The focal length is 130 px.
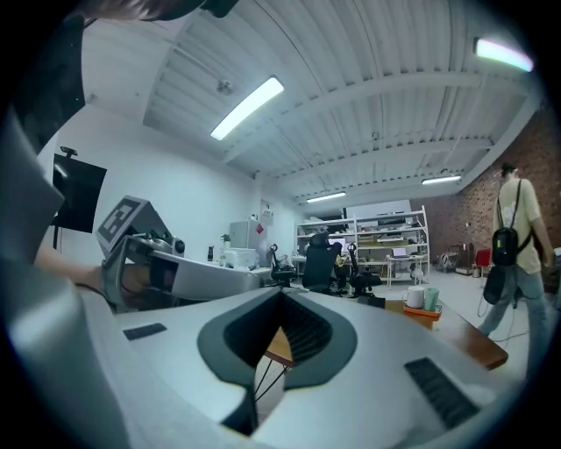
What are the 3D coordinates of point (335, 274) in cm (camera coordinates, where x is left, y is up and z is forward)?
(-101.8, -99.1, 232.3)

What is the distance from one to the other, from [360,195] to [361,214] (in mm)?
922

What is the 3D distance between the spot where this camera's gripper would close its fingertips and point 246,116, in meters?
1.741

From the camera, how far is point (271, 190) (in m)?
3.325

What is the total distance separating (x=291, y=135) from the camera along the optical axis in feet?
6.643

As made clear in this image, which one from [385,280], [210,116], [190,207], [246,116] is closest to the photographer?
[246,116]

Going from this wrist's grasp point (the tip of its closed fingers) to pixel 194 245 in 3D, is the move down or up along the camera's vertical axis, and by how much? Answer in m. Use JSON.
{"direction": "down", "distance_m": 0.323}

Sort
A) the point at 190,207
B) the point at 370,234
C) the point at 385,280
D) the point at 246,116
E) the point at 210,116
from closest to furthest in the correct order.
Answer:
1. the point at 246,116
2. the point at 210,116
3. the point at 190,207
4. the point at 385,280
5. the point at 370,234

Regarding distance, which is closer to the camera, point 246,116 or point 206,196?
point 246,116

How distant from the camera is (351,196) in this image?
3.869 metres

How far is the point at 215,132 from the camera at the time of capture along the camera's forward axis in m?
1.445

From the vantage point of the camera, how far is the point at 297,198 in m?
4.425

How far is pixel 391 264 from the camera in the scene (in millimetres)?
2686

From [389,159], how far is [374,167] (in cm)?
45.3

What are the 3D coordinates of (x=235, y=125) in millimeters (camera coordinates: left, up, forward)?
(572, 1187, 1370)

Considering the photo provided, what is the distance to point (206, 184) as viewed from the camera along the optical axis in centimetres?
217.8

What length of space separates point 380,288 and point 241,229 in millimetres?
3276

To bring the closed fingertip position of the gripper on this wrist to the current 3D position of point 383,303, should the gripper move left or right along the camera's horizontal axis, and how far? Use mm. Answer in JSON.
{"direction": "right", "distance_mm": 410}

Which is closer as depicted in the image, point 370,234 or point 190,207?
point 190,207

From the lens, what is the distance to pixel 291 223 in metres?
4.003

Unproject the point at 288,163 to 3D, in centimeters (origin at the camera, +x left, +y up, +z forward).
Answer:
(-15.7, 131.0, 280.9)

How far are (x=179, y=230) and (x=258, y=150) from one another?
201.8 centimetres

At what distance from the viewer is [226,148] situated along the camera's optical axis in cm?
229.8

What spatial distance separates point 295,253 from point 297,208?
151.2 centimetres

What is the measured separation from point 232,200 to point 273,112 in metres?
1.769

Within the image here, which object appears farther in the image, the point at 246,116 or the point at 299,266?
the point at 299,266

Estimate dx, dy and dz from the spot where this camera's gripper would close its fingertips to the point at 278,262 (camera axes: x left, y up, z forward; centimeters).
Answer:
(6.8, -82.0, 266.1)
